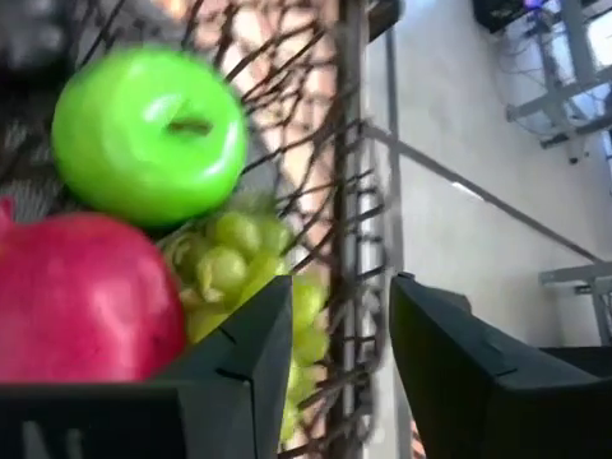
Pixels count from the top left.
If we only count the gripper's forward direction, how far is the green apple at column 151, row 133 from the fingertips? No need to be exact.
approx. 7 cm
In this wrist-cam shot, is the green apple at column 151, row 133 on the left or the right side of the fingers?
left
